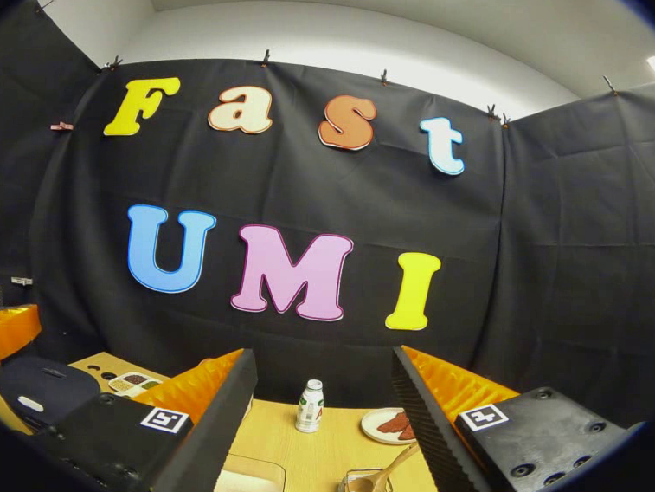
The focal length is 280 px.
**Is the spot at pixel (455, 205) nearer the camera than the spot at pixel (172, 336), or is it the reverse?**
the spot at pixel (172, 336)

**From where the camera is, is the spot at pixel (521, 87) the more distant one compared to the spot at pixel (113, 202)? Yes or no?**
yes

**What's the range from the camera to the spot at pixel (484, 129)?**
44 inches

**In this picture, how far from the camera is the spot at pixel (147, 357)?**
31 inches

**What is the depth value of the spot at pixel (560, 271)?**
30 inches

